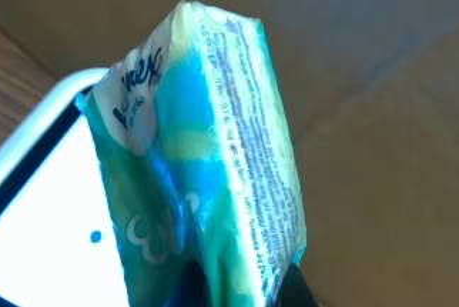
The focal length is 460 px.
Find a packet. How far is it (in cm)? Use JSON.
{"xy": [183, 106], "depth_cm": 8.4}
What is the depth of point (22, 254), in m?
0.137
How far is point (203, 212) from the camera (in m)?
0.080
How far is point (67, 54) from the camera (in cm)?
26.7
